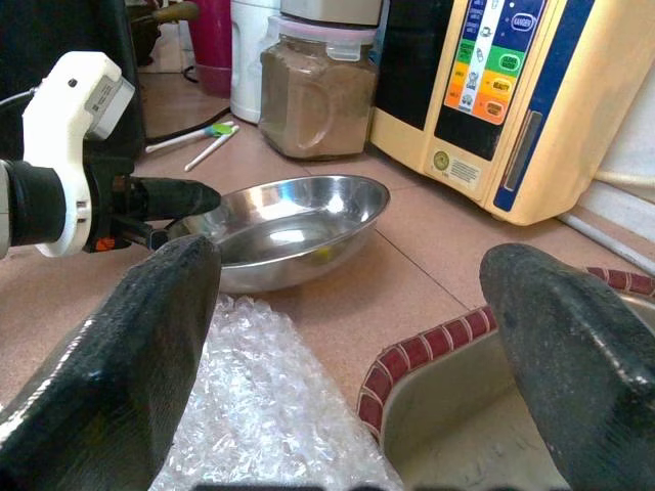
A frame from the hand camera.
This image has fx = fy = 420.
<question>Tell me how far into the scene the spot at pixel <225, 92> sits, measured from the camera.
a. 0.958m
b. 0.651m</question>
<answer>b</answer>
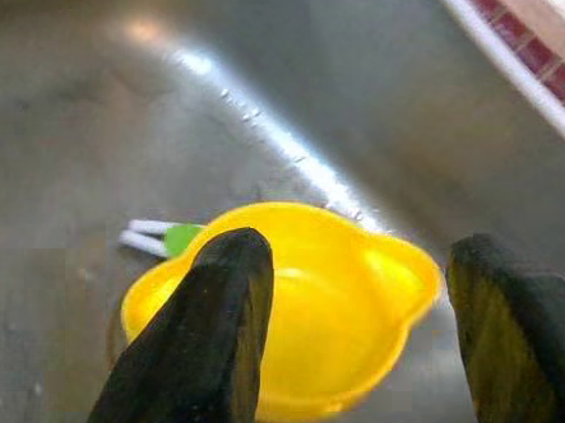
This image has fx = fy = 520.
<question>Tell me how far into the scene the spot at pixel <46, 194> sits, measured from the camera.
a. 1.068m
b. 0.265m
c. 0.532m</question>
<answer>b</answer>
